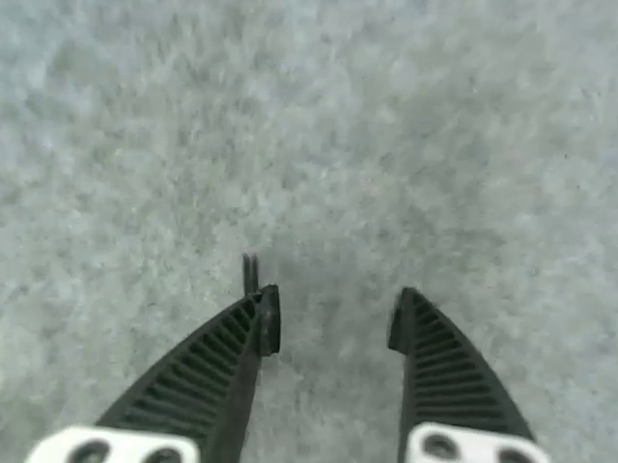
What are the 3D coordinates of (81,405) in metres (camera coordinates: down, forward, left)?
(0.050, 0.126, 0.068)

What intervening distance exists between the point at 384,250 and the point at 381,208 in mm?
15

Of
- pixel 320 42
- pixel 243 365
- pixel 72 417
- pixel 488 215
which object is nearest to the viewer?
pixel 243 365

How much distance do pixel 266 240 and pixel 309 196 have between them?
21 millimetres

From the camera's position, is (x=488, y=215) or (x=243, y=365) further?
(x=488, y=215)

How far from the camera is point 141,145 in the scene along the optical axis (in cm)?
13.0

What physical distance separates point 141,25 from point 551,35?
15.7cm

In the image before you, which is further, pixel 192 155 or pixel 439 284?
pixel 439 284

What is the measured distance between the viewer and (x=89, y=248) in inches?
4.97

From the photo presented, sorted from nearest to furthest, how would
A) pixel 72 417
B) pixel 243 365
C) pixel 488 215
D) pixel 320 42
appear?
pixel 243 365
pixel 72 417
pixel 320 42
pixel 488 215

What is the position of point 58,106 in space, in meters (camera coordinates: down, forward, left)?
(-0.035, 0.123, 0.073)

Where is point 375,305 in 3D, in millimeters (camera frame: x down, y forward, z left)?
(26, 154, -20)

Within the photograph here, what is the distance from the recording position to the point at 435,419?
0.268ft

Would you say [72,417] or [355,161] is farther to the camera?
[355,161]

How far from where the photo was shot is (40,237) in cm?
12.2

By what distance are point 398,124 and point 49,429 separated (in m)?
0.145

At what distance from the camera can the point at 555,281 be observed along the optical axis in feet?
0.588

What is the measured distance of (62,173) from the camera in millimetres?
124

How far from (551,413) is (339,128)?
14.4cm

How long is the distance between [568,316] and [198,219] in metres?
0.153

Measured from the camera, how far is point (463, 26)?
0.165 metres

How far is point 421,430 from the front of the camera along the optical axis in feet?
0.243

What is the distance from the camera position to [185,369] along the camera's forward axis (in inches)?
3.62
